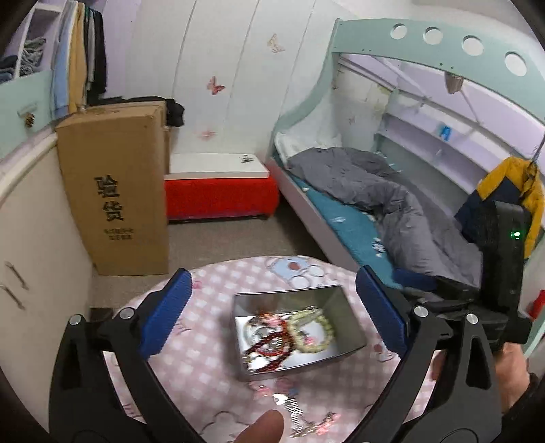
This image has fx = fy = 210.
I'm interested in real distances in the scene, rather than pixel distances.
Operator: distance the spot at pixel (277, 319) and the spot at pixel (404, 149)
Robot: ~79.5 in
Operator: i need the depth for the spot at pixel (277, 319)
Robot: ~10.2 in
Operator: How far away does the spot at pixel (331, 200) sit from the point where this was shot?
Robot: ~46.4 in
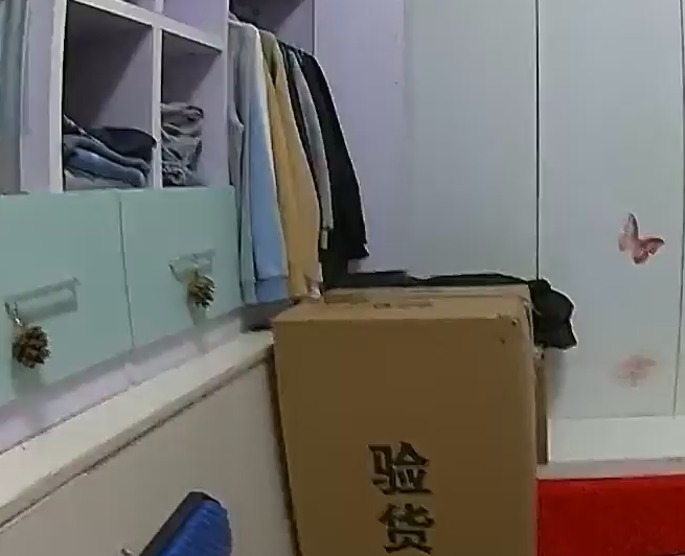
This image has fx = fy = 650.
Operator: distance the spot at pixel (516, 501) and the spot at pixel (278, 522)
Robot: ~17.2 in
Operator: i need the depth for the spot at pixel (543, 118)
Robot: ~63.1 in
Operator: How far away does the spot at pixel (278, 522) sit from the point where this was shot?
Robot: ~44.8 in
